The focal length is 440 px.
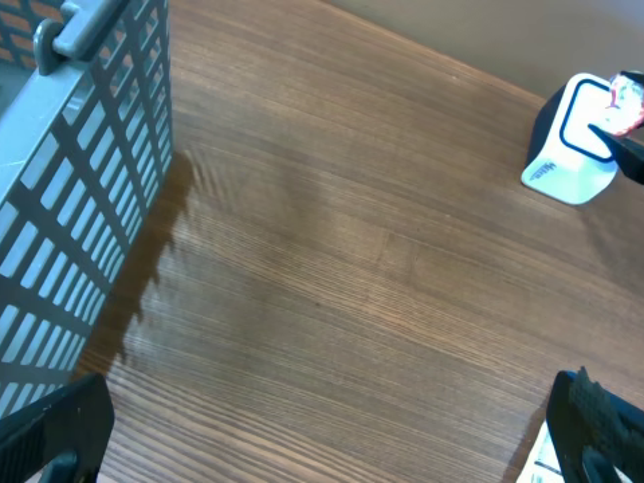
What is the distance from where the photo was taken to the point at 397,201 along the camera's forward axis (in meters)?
0.49

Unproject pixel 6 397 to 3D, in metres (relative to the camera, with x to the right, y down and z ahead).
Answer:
(-0.173, 0.086, 0.240)

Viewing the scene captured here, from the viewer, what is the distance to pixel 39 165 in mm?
194

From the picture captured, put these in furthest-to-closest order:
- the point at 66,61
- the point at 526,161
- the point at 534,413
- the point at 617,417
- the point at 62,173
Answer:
the point at 526,161, the point at 534,413, the point at 62,173, the point at 66,61, the point at 617,417

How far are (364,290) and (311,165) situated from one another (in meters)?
0.15

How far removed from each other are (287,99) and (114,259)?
0.27m

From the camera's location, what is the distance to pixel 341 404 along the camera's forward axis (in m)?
0.40

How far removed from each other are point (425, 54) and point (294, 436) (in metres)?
0.49

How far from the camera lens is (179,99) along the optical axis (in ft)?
1.60

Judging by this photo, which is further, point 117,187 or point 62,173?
point 117,187

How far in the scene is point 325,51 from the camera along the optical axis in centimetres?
54.7

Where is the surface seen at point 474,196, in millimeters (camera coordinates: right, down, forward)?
(180, -53, 509)

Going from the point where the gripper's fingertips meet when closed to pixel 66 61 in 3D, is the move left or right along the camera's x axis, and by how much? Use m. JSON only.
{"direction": "left", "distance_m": 0.101}

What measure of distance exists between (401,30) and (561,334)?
0.43 meters

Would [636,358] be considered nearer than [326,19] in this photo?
Yes

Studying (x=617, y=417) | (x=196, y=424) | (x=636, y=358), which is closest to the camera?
(x=617, y=417)

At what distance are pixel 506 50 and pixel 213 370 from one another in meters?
0.52

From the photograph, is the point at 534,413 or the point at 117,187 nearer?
the point at 117,187

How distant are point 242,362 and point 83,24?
1.004 ft

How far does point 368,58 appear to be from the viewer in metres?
0.55

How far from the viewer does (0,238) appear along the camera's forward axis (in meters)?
0.18

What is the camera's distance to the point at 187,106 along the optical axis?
486mm

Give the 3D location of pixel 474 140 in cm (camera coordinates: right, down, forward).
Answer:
(19.0, -12.6, 53.8)

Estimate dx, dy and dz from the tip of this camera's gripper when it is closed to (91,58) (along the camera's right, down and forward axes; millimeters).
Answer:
(-92, -107, 78)

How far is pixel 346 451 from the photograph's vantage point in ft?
1.28

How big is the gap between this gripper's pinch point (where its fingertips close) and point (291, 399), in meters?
0.32

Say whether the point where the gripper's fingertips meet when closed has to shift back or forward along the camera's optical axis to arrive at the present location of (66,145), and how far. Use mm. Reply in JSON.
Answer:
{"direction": "forward", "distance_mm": 117}
